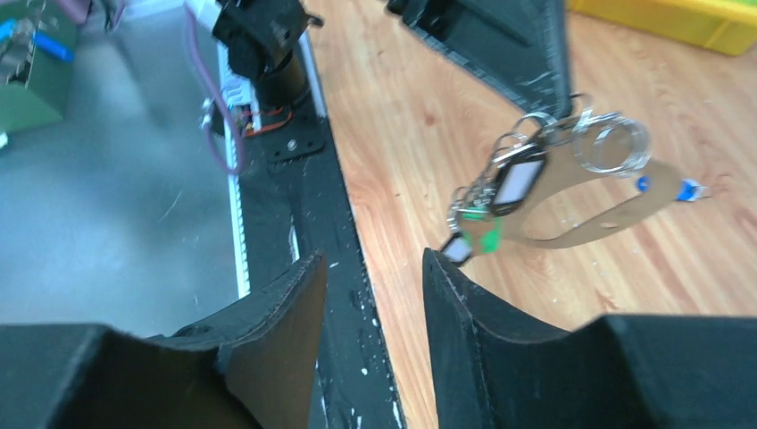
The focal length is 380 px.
(1) Is the green tag left or right of the gripper, and by how much?
Solution: Laterally, the green tag lies away from the gripper tips by 7.1 cm right.
(2) Suppose you drive the end effector forward by 3.2 cm. Would you still come up short of the green tag?
Solution: Yes
